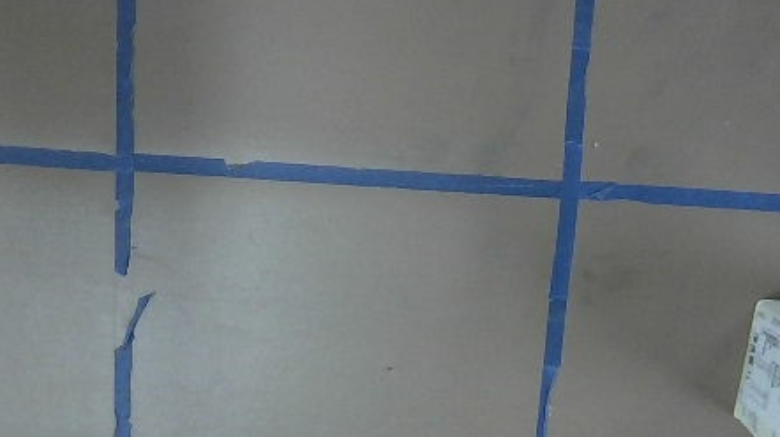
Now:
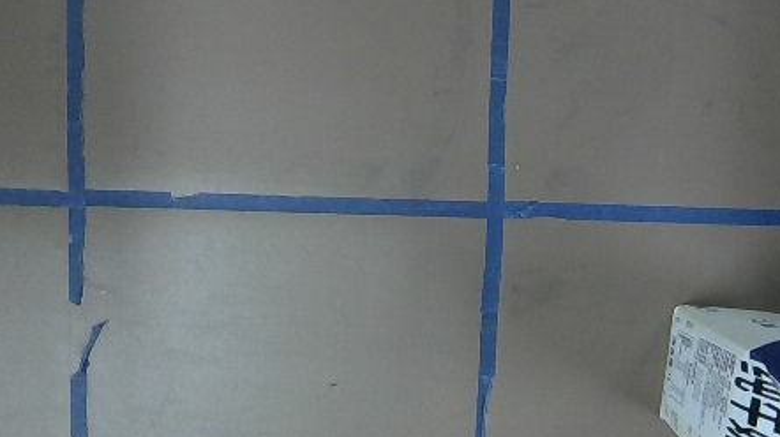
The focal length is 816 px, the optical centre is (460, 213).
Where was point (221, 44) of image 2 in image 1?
[282, 2]
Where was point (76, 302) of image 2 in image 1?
[122, 272]
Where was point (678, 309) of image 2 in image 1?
[761, 303]
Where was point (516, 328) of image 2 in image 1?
[585, 317]
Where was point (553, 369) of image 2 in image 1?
[623, 361]
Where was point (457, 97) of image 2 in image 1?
[535, 67]
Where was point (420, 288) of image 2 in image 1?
[486, 270]
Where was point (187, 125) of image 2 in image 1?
[244, 89]
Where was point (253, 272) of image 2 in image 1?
[309, 247]
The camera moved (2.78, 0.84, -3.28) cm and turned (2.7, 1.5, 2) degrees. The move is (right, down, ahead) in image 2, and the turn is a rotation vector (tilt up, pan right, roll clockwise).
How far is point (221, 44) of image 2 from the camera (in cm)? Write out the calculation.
In image 1: (282, 2)
Lens distortion: small
Corrected for the turn = (282, 2) rotated by (-2.7, -1.5, -2) degrees = (255, 48)
Disparity in x = 255 - 221 = 34 px
Pixels from centre = 255 - 460 = -205 px
Depth = (focal length * move right - pixels from centre * move ahead) / disparity = (816 * 2.78 - (-205) * (-3.28)) / 34 = (2268.48 - 672.4) / 34 = 1596.08 / 34 = 46.9 cm
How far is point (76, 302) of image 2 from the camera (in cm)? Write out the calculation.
In image 1: (122, 272)
Lens distortion: small
Corrected for the turn = (122, 272) rotated by (-2.7, -1.5, -2) degrees = (98, 324)
Disparity in x = 98 - 76 = 22 px
Pixels from centre = 98 - 460 = -362 px
Depth = (focal length * move right - pixels from centre * move ahead) / disparity = (816 * 2.78 - (-362) * (-3.28)) / 22 = (2268.48 - 1187.36) / 22 = 1081.12 / 22 = 49.1 cm
